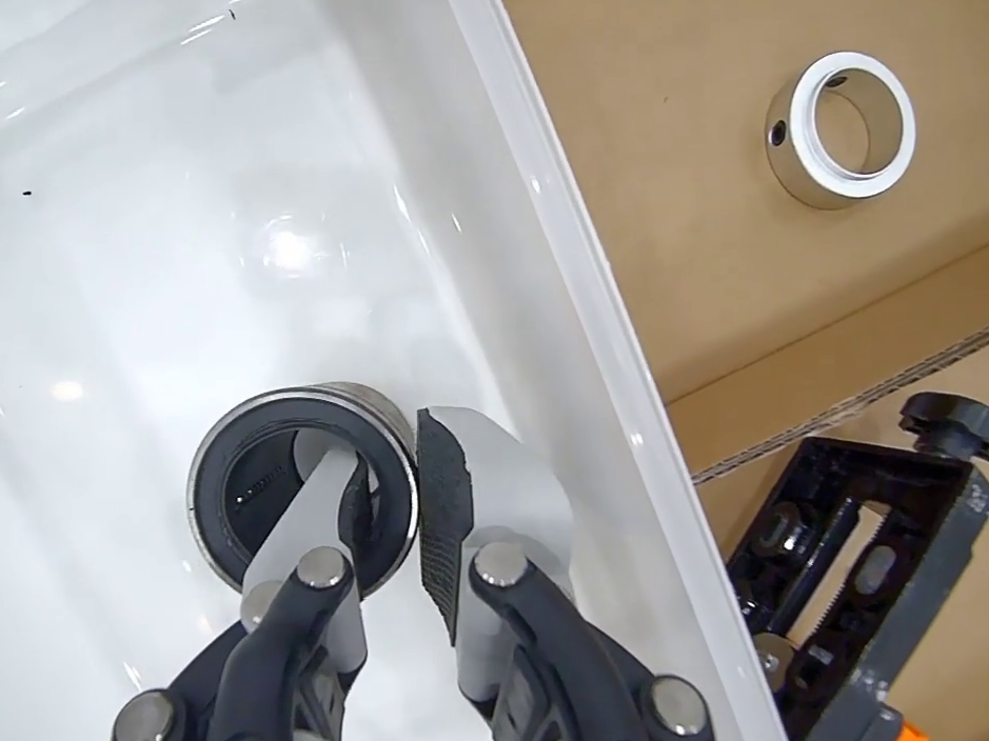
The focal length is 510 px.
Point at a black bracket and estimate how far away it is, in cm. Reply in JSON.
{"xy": [858, 593], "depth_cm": 14.0}
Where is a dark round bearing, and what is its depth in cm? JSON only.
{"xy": [216, 499], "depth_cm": 12.4}
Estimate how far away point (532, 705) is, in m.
0.08
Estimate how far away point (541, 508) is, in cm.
9.9
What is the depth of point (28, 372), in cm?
17.3
